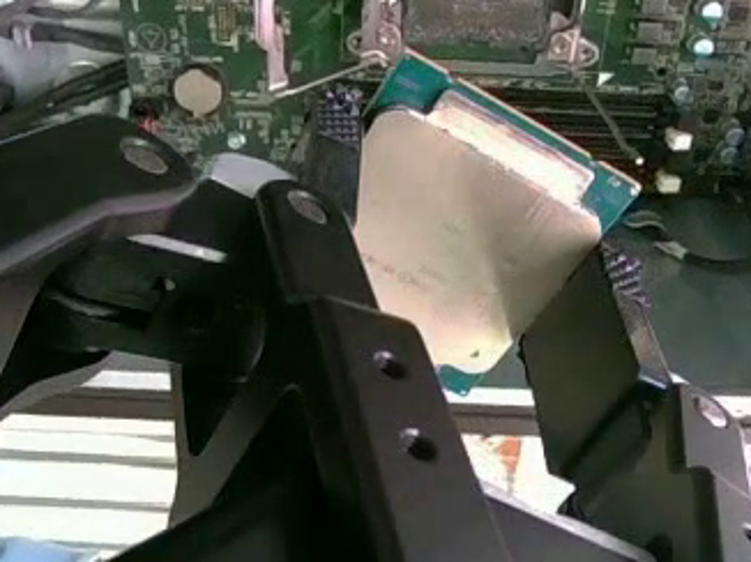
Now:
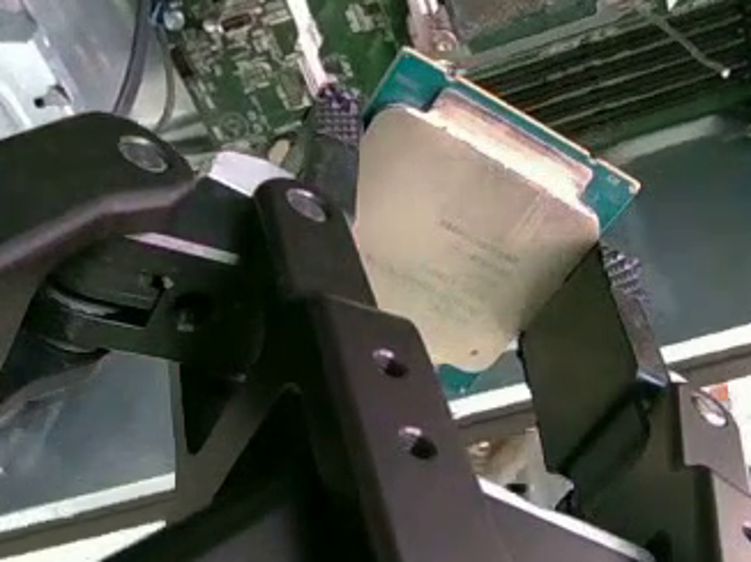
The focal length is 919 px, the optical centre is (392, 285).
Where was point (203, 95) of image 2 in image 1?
out of view
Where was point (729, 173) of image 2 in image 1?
hidden
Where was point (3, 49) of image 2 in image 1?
out of view
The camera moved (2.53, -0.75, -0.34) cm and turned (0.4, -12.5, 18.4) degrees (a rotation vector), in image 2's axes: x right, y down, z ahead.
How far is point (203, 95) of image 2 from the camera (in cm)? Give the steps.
In image 1: out of view, so can't triangulate
Depth ≈ 38.5 cm
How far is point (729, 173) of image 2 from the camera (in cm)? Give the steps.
In image 1: hidden, so can't triangulate
Depth ≈ 35.3 cm
